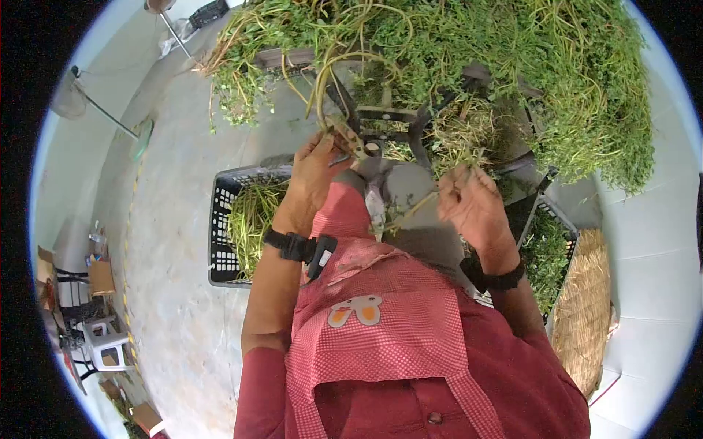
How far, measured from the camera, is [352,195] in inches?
20.20

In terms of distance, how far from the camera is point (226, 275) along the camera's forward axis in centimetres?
74.8

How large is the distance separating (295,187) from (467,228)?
0.794 ft

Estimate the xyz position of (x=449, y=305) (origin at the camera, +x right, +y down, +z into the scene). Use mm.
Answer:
(89, 94, 237)

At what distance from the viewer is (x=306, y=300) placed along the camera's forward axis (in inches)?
14.18

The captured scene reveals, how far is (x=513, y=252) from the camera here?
0.267m

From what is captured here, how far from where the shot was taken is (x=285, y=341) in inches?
10.07

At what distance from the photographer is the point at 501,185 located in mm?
1064

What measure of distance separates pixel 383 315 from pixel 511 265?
7.61 inches

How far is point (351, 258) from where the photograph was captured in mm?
387

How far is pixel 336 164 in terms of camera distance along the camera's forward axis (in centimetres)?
35.8

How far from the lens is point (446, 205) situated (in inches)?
10.30

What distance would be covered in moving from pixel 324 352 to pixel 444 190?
0.225 meters

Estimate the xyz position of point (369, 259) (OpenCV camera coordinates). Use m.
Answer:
(-0.005, 0.059, 0.370)

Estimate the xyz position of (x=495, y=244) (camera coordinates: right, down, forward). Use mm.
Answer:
(163, 27, 267)
